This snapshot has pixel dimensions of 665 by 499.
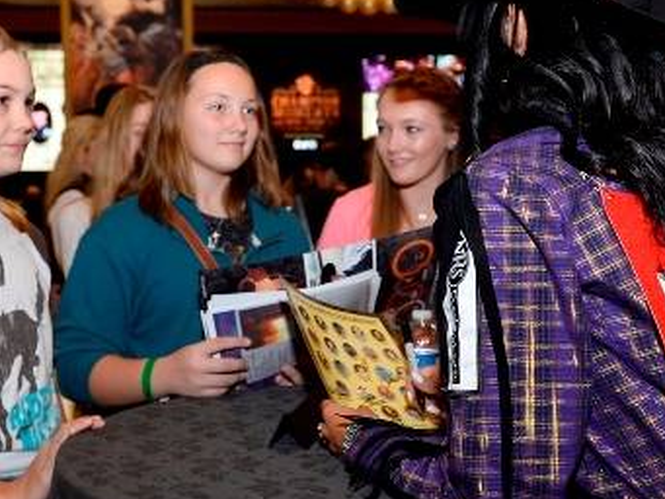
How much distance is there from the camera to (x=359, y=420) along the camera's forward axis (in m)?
1.38

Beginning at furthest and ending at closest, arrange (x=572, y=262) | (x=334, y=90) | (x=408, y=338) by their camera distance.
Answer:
(x=334, y=90), (x=408, y=338), (x=572, y=262)

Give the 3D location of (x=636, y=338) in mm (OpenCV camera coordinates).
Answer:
(289, 84, 1068)

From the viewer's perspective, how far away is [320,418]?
1.62 metres

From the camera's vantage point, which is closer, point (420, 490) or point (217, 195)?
point (420, 490)

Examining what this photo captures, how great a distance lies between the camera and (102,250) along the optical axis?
2219 millimetres

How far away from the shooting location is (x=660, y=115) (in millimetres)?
1160

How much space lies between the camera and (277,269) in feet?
6.40

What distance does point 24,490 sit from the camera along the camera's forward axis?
1.66 metres

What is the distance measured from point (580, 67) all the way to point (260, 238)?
1361 millimetres

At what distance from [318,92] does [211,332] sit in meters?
13.3

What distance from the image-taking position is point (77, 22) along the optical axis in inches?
237

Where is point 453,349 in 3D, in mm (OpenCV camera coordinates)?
(117, 97, 1092)

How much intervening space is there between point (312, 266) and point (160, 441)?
41cm

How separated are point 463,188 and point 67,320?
4.19 feet

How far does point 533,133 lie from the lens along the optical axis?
1134 mm

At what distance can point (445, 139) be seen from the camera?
9.55 ft

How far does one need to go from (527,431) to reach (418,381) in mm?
527

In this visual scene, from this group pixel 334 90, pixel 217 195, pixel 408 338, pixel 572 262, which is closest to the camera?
pixel 572 262

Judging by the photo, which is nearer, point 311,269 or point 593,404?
point 593,404

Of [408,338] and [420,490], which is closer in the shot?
[420,490]

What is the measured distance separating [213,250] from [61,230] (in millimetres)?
1670

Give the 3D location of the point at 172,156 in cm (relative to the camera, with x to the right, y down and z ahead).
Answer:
(-33, -19, 237)
